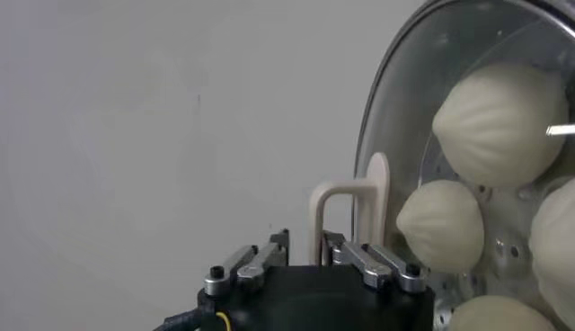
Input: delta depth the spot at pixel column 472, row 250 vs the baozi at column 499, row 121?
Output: 44 mm
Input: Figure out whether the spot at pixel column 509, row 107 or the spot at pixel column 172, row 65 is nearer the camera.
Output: the spot at pixel column 509, row 107
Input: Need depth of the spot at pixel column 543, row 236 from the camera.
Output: 120 mm
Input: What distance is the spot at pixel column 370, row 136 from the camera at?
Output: 300 mm
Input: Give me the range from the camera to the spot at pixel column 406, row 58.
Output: 229 mm
